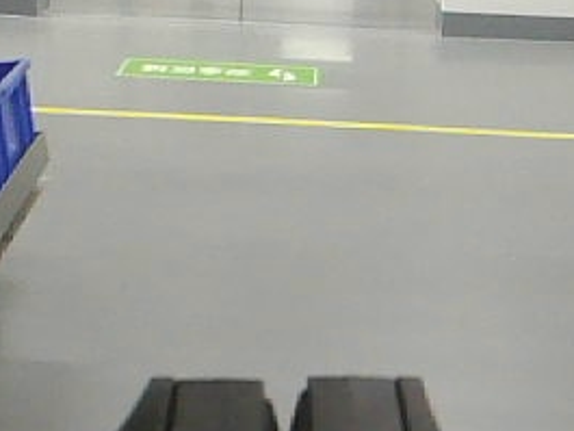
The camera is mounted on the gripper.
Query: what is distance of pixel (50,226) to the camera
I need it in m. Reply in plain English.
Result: Around 2.54 m.
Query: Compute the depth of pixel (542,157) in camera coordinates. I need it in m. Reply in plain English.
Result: 3.17 m, roughly.
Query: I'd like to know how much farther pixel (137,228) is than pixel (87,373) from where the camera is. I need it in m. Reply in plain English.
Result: About 0.63 m further away.
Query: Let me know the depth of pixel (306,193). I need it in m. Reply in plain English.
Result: 2.82 m.
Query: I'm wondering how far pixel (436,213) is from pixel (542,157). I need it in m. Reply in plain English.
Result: They're about 0.61 m apart.
